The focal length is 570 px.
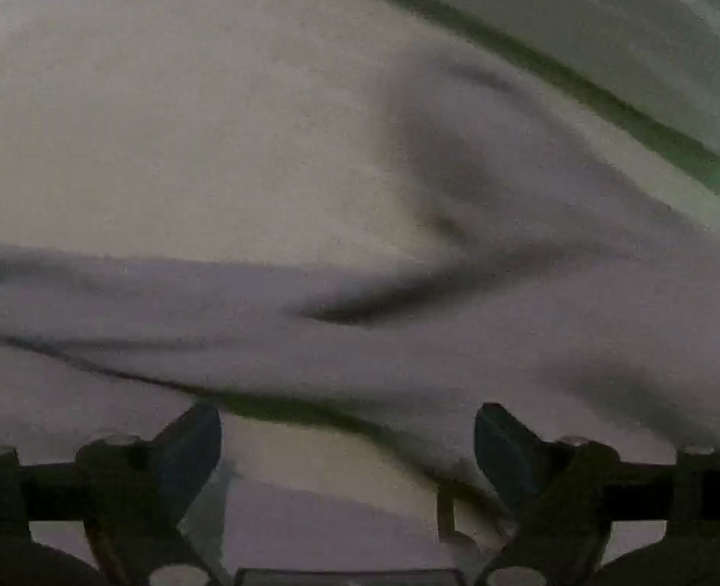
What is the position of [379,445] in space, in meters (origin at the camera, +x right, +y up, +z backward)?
(0.007, -0.053, -0.194)

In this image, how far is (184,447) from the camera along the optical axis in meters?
0.12

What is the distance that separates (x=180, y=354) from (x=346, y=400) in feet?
0.19

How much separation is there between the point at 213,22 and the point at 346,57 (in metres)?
0.08

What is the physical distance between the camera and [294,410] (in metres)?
0.19

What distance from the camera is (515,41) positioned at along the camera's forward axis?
0.37 meters

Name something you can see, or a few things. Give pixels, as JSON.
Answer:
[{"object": "grey garment", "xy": [540, 303]}]

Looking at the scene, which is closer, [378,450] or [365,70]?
[378,450]

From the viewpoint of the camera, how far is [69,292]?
18.8 centimetres

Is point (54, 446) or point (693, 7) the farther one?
point (693, 7)

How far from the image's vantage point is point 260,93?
28.6 centimetres

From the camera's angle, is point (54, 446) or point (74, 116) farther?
point (74, 116)

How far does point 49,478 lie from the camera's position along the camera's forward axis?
84 mm

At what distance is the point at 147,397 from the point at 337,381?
6.5 centimetres

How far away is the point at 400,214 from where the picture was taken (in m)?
0.27

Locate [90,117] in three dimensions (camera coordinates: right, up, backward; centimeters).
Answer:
(-13.0, 8.4, -24.7)

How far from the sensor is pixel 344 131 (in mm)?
289

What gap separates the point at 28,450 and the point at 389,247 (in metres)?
0.17
